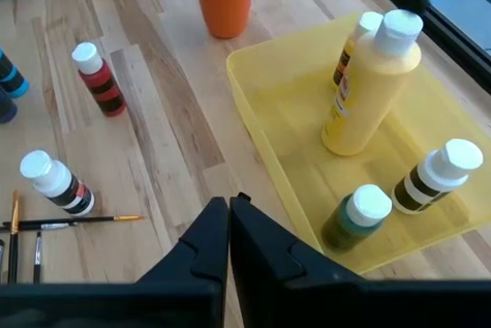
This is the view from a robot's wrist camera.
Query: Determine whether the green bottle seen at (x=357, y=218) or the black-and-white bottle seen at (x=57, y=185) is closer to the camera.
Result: green bottle
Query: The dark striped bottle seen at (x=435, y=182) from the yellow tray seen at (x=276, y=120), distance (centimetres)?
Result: 17.7
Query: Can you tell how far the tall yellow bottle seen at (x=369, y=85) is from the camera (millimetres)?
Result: 271
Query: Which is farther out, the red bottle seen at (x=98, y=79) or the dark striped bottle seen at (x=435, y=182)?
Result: red bottle
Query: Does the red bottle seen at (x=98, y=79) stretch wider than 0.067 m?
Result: no
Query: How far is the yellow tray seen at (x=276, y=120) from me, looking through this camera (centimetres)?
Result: 40.5
